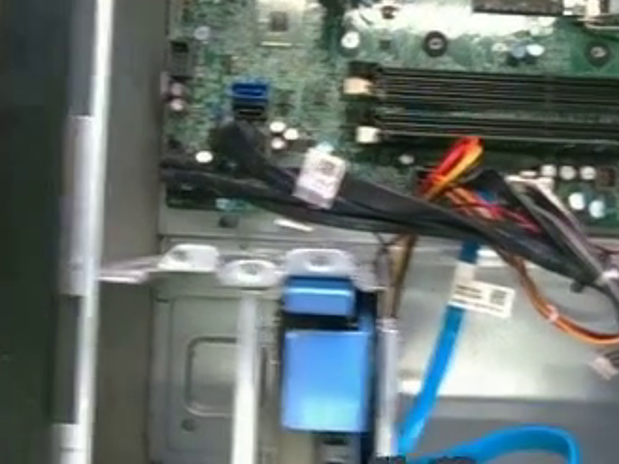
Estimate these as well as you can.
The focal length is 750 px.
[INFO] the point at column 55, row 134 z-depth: 0.186 m
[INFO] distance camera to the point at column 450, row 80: 0.329 m
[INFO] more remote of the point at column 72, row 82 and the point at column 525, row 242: the point at column 525, row 242
